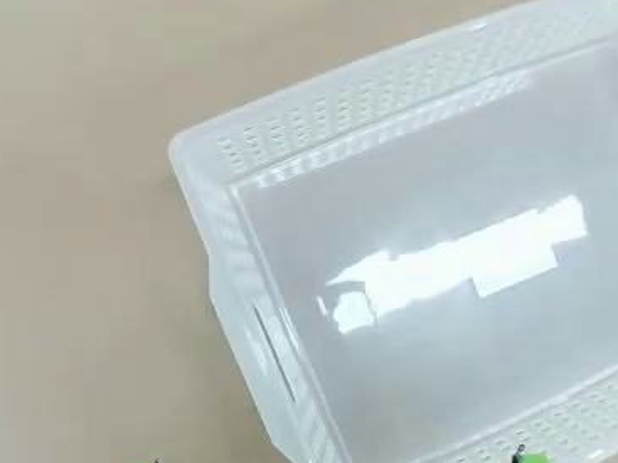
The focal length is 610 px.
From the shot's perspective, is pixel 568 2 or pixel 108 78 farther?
pixel 108 78

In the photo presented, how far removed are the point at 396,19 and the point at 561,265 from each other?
6.75 inches

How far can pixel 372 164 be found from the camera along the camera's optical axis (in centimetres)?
33.7

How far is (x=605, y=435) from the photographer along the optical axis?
0.840ft

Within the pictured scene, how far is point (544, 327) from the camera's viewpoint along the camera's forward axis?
1.065 feet

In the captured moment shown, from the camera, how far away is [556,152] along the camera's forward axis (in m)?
0.335

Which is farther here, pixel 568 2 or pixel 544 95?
pixel 544 95

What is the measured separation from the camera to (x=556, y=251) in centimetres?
32.9

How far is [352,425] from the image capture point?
32.2cm

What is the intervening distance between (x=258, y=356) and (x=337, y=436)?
0.096 m

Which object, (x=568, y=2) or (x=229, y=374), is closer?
(x=568, y=2)

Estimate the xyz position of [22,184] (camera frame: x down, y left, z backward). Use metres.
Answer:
(-0.031, 0.172, -0.340)

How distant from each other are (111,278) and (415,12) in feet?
0.766

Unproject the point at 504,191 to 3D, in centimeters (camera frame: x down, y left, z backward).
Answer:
(-2.4, -11.0, -33.3)

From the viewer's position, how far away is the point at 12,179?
34.1cm

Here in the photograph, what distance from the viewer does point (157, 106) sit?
1.122 ft

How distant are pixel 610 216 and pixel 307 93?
0.638 ft

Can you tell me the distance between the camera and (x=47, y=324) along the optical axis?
332 millimetres

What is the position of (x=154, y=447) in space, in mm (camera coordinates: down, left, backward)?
(121, 89, -324)

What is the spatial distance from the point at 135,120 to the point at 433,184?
0.570 ft

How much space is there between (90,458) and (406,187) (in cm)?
24.0
